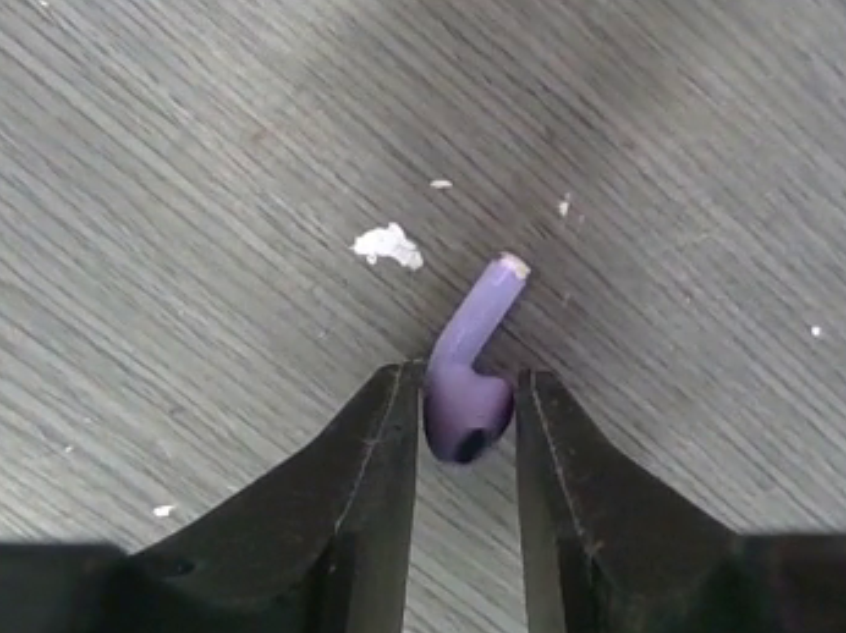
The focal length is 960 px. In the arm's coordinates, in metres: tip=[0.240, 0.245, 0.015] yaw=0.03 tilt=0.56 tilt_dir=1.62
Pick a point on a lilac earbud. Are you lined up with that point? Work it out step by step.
Lilac earbud: pixel (468, 402)
Spot straight below the gripper: (464, 387)
Gap right in the picture ≈ 0.001 m
Gap up in the picture ≈ -0.001 m
Picture right, in the arm's axes = (cos(yaw), sin(yaw)) = (cos(0.03), sin(0.03)) = (1.000, 0.030)
Picture up, in the arm's axes = (-sin(yaw), cos(yaw)) = (-0.030, 1.000)
Move = gap right * picture right + gap up * picture up = 0.001 * (1.000, 0.030) + (-0.001) * (-0.030, 1.000) = (0.001, -0.001) m
Goal = tip + move = (0.240, 0.245) + (0.001, -0.001) = (0.241, 0.244) m
Distance to move = sqrt(0.001^2 + (-0.001)^2) = 0.001 m
Lined up (within 0.02 m)? 0.001 < 0.02, so yes
